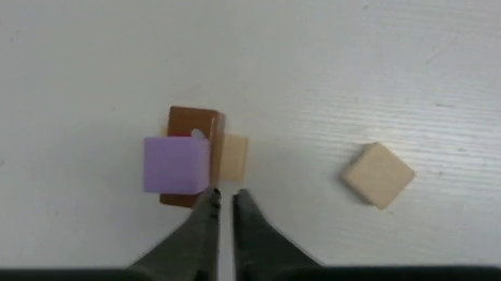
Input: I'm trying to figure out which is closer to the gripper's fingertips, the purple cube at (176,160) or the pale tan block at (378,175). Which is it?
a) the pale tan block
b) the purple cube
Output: b)
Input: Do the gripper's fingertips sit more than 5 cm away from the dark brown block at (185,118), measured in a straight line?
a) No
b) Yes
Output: b)
